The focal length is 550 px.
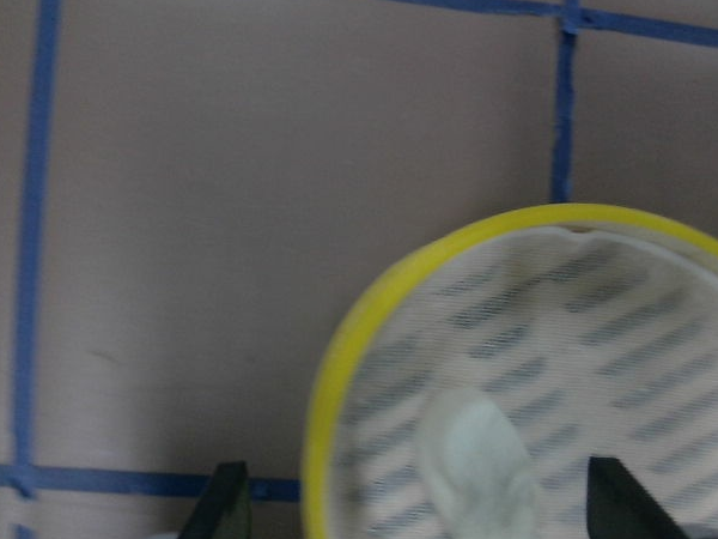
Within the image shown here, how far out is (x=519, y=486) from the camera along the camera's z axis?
242 millimetres

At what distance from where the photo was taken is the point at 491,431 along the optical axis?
0.243 meters

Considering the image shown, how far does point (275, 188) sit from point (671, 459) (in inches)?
8.71

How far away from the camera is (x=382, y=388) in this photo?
24.3cm

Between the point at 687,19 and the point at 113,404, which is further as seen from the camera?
the point at 687,19

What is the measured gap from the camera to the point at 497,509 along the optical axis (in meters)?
0.240

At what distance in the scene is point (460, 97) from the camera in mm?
272

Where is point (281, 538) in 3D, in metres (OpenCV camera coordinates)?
(-0.035, 0.124, 0.254)

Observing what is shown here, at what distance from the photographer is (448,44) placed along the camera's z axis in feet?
0.896

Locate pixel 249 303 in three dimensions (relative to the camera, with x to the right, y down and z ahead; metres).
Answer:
(-0.051, 0.016, 0.260)

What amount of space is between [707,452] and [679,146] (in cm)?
14.9

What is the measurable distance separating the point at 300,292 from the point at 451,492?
11.2 cm

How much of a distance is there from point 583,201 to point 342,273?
124 millimetres

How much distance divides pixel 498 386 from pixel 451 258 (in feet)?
0.203

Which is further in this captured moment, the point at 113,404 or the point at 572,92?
the point at 572,92

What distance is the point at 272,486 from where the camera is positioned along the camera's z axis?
0.837 ft

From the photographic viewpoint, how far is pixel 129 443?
0.829 ft

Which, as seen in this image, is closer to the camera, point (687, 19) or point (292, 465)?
point (292, 465)

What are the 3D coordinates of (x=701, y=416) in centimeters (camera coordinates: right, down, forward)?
(15.8, 6.7, 25.0)

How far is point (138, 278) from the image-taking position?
25.7cm

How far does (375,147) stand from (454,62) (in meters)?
0.058
